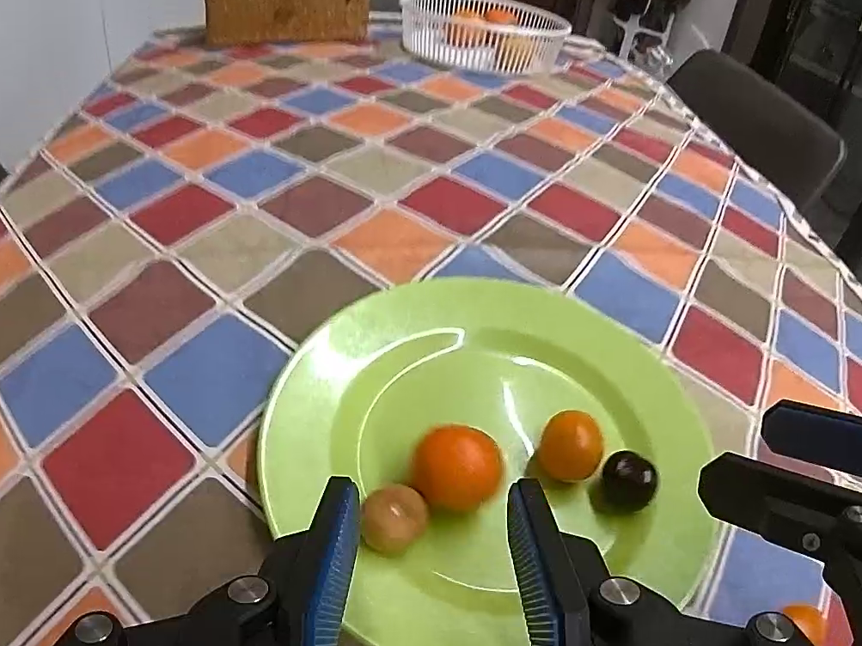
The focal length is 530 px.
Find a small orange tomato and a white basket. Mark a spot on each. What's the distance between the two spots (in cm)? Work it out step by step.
Small orange tomato: at (573, 446), depth ≈ 22.7 cm
White basket: at (483, 29), depth ≈ 59.6 cm
Offset across the image ≈ 47.1 cm
Depth offset = 59.6 − 22.7 = 36.9 cm
Total distance = √(offset across the image² + depth offset²) = √(47.1² + 36.9²) = 59.8 cm
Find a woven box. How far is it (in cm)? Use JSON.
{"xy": [287, 8], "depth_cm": 63.3}
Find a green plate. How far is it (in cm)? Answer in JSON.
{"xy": [483, 304], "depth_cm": 29.9}
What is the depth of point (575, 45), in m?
0.875
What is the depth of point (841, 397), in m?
0.315
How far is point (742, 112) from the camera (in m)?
0.609
